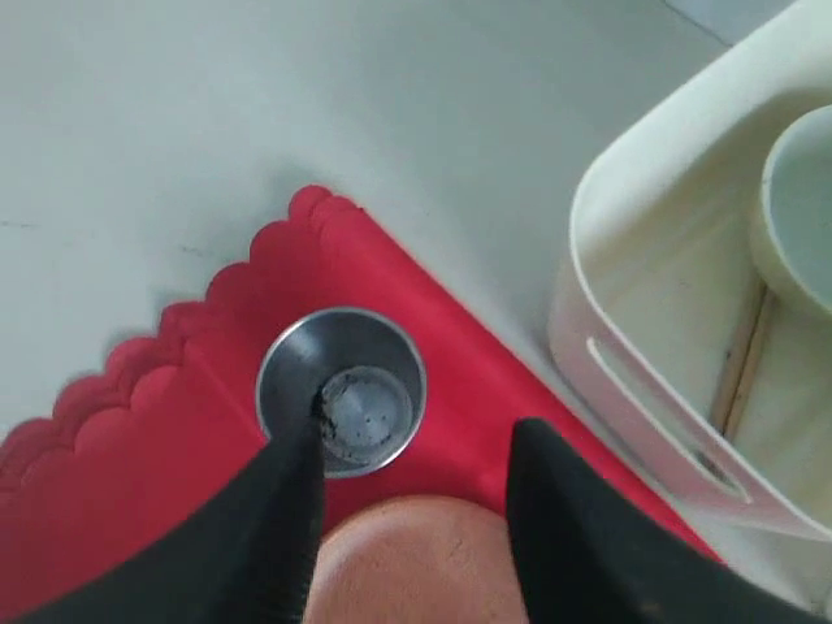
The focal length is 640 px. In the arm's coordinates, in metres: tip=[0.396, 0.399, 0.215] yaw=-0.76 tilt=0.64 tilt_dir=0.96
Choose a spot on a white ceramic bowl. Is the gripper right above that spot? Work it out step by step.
White ceramic bowl: at (793, 215)
Where the gripper would land: (455, 466)
Error right in the image ≈ 0.193 m
Error up in the image ≈ 0.141 m
Image right, in the arm's axes = (cos(yaw), sin(yaw)) = (cos(-0.76), sin(-0.76)) = (0.725, -0.689)
Image up, in the arm's axes = (-sin(yaw), cos(yaw)) = (0.689, 0.725)
Move = error right * image right + error up * image up = 0.193 * (0.725, -0.689) + 0.141 * (0.689, 0.725) = (0.237, -0.031) m
Target = tip + move = (0.396, 0.399) + (0.237, -0.031) = (0.633, 0.368) m
Distance to move = sqrt(0.237^2 + (-0.031)^2) = 0.239 m
Lined up (within 0.02 m)? 0.239 >= 0.02, so no
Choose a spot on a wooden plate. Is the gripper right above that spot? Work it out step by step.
Wooden plate: at (420, 558)
Where the gripper would land: (455, 466)
Error right in the image ≈ -0.017 m
Error up in the image ≈ -0.044 m
Image right, in the arm's axes = (cos(yaw), sin(yaw)) = (cos(-0.76), sin(-0.76)) = (0.725, -0.689)
Image up, in the arm's axes = (-sin(yaw), cos(yaw)) = (0.689, 0.725)
Move = error right * image right + error up * image up = -0.017 * (0.725, -0.689) + (-0.044) * (0.689, 0.725) = (-0.043, -0.020) m
Target = tip + move = (0.396, 0.399) + (-0.043, -0.020) = (0.353, 0.379) m
Distance to move = sqrt((-0.043)^2 + (-0.020)^2) = 0.047 m
Lined up (within 0.02 m)? 0.047 >= 0.02, so no
